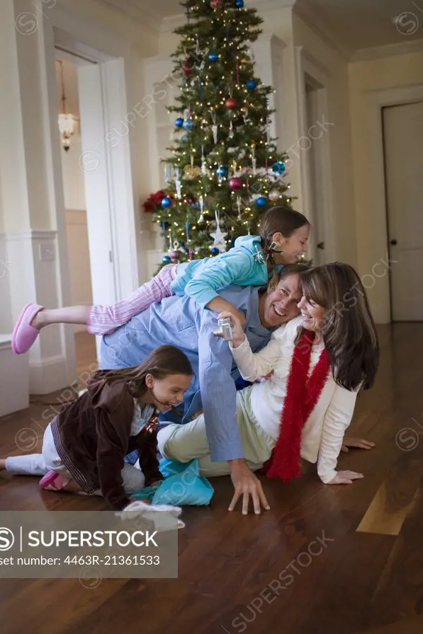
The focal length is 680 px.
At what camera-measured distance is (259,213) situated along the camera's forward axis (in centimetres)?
411

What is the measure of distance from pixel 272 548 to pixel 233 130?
2906 millimetres

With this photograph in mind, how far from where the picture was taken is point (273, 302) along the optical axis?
248cm

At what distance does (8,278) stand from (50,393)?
0.76 metres

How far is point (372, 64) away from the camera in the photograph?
23.1 feet

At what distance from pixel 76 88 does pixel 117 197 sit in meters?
3.14

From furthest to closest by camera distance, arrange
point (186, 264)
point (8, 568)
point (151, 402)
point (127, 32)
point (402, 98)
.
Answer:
1. point (402, 98)
2. point (127, 32)
3. point (186, 264)
4. point (151, 402)
5. point (8, 568)

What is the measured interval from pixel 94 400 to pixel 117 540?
44cm

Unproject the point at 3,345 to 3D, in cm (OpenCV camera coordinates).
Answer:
(-111, 15, 361)

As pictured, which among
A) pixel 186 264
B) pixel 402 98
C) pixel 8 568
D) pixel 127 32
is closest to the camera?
pixel 8 568

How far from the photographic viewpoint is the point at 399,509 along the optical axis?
2.08 metres

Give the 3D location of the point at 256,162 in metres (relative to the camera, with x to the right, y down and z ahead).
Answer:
(0.29, -0.97, 4.25)

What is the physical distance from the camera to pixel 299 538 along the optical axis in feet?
6.24

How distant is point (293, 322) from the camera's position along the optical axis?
2.41 m

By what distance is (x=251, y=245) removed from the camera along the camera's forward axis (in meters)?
2.57

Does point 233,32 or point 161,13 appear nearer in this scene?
point 233,32

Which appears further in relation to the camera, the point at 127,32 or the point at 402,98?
the point at 402,98

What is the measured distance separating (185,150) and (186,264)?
168 cm

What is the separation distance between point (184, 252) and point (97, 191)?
51.8 inches

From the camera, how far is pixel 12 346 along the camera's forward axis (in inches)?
129

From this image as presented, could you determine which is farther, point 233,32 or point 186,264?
point 233,32

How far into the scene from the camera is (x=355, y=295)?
2211 millimetres

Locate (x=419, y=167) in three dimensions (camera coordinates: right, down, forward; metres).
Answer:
(2.15, -1.55, 7.00)
